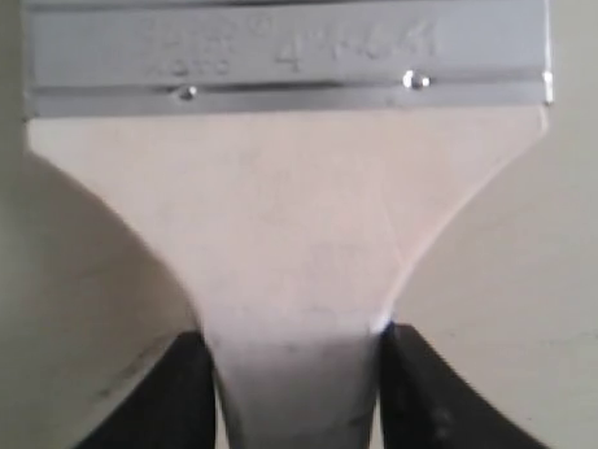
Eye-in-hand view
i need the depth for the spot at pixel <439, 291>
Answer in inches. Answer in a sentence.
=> The spot at pixel <439, 291> has a depth from the camera of 5.5 inches.
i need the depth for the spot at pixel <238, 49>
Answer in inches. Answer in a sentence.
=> The spot at pixel <238, 49> has a depth from the camera of 3.8 inches.
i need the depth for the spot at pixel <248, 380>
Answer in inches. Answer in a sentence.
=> The spot at pixel <248, 380> has a depth from the camera of 4.2 inches.
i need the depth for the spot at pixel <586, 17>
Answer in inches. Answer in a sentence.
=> The spot at pixel <586, 17> has a depth from the camera of 4.9 inches.
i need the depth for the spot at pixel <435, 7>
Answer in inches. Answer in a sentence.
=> The spot at pixel <435, 7> has a depth from the camera of 3.8 inches.
